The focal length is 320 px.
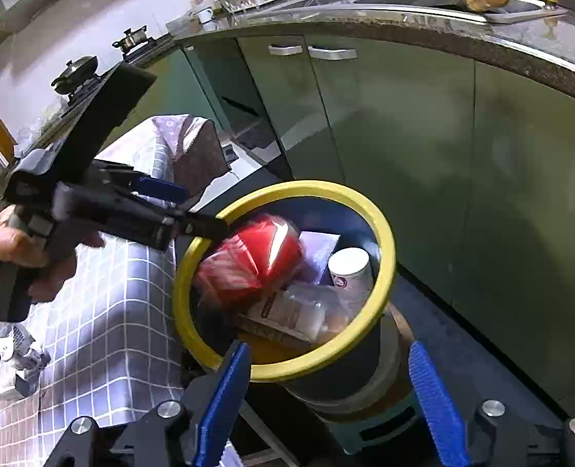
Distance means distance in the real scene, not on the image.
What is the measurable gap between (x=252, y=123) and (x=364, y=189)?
72.1 cm

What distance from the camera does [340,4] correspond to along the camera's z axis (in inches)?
22.51

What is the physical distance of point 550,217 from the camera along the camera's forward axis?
0.331 metres

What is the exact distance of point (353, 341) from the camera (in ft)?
0.766

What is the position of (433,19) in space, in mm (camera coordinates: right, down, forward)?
(195, -318, 345)

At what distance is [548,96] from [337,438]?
0.765m

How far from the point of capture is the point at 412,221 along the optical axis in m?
0.705

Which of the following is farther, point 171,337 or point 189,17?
point 189,17

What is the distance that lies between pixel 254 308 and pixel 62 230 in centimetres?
22.3

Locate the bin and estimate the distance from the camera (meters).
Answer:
(381,291), 0.250 meters

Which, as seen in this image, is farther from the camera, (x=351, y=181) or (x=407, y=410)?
(x=351, y=181)

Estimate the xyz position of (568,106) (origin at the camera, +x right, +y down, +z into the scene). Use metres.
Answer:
(0.293, -0.153, 0.222)

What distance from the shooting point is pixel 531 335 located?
0.487 meters

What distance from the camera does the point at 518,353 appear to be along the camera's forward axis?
55.9cm

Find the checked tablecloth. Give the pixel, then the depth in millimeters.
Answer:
(113,321), 271 millimeters

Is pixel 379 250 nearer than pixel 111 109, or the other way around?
pixel 111 109

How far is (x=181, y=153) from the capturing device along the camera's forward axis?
0.603 m

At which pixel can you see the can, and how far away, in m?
[252, 265], 0.338 m

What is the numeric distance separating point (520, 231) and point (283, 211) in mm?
368

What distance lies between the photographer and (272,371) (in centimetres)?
23.5
